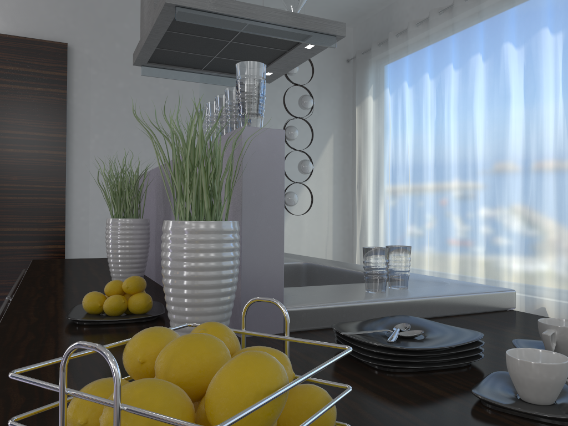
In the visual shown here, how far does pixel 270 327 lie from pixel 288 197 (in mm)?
3973

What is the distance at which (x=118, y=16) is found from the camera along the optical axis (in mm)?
4187

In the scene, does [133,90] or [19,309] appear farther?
[133,90]

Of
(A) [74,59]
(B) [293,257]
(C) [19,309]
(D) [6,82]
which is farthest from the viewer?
(A) [74,59]

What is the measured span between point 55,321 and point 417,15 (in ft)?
16.2

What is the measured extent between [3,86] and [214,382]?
4175 millimetres

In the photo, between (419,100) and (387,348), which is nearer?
(387,348)

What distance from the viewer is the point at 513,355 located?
0.71m

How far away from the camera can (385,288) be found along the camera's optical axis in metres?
1.30

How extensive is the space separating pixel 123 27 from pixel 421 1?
296 centimetres

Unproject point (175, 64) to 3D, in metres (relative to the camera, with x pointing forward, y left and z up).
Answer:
(3.01, 0.66, 0.91)

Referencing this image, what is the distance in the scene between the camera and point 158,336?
43cm

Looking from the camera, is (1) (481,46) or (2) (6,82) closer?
(2) (6,82)

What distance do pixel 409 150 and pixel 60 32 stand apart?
3.37 metres

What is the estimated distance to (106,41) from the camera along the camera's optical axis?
414 cm

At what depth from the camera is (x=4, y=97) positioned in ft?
12.4

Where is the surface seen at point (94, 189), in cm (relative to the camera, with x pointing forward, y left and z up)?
(410, 158, 20)

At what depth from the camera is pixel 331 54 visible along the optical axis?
6.07m

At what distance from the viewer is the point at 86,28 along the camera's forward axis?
4075 millimetres

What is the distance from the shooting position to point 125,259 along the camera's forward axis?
1658mm

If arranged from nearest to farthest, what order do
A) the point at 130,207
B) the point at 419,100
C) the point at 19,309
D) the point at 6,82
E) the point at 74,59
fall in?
1. the point at 19,309
2. the point at 130,207
3. the point at 6,82
4. the point at 74,59
5. the point at 419,100

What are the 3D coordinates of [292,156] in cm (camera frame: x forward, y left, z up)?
(583, -10, 67)

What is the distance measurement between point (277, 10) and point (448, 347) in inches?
77.3
